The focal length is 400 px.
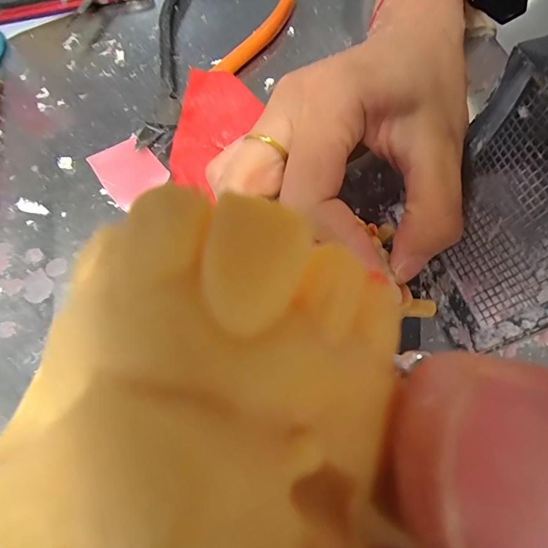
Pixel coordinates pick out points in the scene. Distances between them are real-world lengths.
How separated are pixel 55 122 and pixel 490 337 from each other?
0.876ft

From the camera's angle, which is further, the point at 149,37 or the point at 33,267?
the point at 149,37

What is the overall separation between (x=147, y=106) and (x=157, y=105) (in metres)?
0.015

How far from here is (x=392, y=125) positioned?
0.466ft

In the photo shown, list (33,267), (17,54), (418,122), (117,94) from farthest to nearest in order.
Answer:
(17,54), (117,94), (33,267), (418,122)

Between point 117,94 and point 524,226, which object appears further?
point 117,94

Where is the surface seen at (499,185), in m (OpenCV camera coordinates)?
(0.092, -0.036, 0.150)

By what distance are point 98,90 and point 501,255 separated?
0.823ft

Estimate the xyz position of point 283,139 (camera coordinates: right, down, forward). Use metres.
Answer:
(0.004, -0.048, 0.139)

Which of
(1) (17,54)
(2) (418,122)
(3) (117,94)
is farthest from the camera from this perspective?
(1) (17,54)

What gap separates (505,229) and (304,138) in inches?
3.52

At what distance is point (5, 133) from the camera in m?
0.252

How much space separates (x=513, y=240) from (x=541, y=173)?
0.093ft

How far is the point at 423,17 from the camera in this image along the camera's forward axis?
15.9 centimetres

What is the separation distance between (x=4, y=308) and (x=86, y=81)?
150 mm

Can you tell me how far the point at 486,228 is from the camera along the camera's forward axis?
0.519 ft

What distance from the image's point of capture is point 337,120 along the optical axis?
12.8cm

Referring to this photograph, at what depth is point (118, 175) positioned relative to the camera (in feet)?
0.728

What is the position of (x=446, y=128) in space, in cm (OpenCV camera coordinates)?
(6.4, -5.4, 13.8)

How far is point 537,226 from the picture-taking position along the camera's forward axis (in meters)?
0.139

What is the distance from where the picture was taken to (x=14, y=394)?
19.2 centimetres

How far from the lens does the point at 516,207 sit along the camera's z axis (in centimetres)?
14.5

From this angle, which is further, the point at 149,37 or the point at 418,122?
the point at 149,37
